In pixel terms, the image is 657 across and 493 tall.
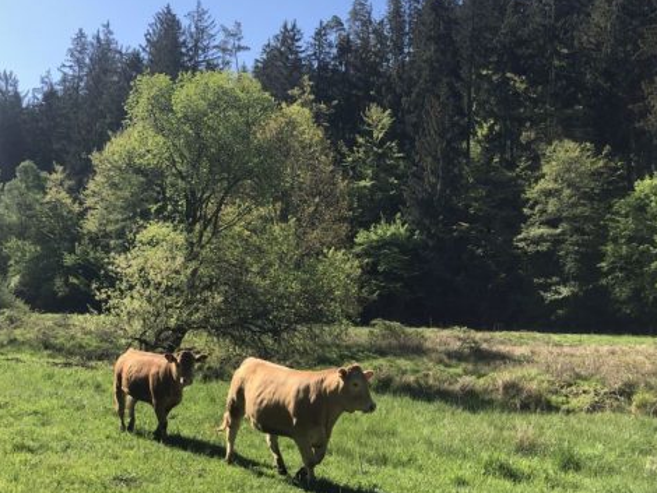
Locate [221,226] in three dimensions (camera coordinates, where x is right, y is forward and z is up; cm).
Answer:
(-496, 2996, 92)

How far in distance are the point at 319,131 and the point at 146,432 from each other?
118ft

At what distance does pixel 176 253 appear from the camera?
25.2m

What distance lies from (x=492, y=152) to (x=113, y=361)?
5692 centimetres

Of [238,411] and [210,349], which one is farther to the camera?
[210,349]

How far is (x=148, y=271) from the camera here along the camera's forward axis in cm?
2480

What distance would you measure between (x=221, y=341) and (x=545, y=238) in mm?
44105

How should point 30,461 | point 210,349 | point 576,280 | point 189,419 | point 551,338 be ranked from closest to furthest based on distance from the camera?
point 30,461 → point 189,419 → point 210,349 → point 551,338 → point 576,280

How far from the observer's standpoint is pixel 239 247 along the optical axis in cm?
2631

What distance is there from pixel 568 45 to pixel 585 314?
3416cm

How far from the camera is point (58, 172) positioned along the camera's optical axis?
7361 cm

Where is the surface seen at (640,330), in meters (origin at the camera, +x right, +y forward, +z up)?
(27.02, 53.39, -7.25)

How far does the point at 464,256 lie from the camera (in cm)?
6372

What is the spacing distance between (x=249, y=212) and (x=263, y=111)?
4834 millimetres

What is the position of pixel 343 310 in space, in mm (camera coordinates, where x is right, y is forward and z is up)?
(652, 27517, -2783)

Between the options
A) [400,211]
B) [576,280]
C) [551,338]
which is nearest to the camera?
[551,338]

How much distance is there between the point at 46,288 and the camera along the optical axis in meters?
63.5

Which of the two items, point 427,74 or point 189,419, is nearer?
point 189,419

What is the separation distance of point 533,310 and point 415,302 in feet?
37.3

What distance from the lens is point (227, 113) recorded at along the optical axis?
28.9 m

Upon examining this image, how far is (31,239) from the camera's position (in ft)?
222

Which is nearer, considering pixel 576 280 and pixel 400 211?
pixel 576 280

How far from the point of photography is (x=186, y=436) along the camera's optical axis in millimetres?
12591
